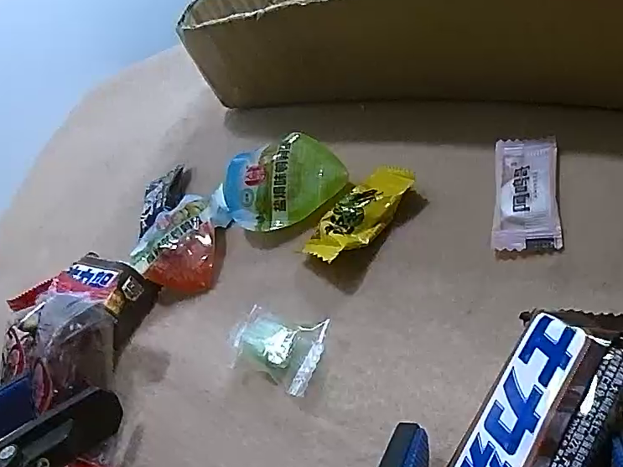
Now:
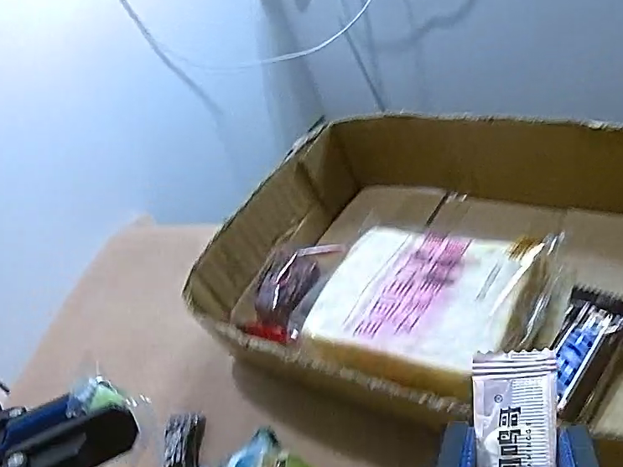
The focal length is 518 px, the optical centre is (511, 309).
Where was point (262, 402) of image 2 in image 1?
[260, 132]
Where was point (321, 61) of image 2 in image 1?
out of view
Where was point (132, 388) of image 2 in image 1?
[110, 182]
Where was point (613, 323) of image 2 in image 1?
out of view
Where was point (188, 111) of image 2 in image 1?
out of view
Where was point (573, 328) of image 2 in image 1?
out of view
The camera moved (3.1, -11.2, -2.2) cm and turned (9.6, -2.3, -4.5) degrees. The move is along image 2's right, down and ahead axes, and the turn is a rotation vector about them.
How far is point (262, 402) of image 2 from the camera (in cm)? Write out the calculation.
Match in image 1: (260, 132)
Lens distortion: too large to triangulate
Depth by eye ≈ 26.7 cm
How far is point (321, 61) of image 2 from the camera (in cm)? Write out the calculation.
Match in image 1: out of view, so can't triangulate
Depth by eye ≈ 69.4 cm
